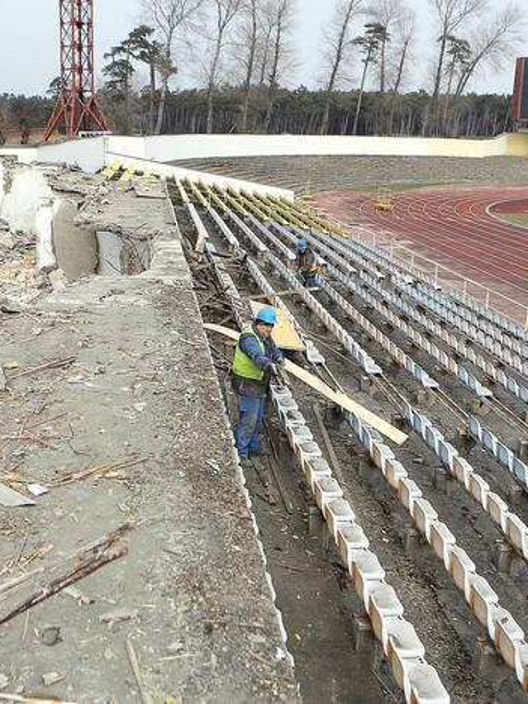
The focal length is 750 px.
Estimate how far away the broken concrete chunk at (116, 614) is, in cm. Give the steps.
Edges: (99, 618), (138, 610)
Real size ≈ 22.4 cm
Apparent size = √((138 - 99)² + (618 - 610)²) = 40 px
Depth = focal length · real size / apparent size = 750 · 22.4 / 40 = 420.0 cm
